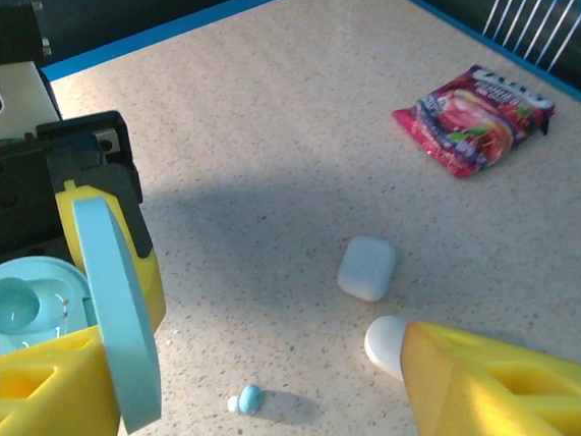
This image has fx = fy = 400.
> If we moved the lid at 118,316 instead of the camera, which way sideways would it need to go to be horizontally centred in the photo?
right
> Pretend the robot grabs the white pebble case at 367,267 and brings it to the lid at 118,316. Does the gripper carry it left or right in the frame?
left
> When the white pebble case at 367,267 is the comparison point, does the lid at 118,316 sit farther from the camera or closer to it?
closer
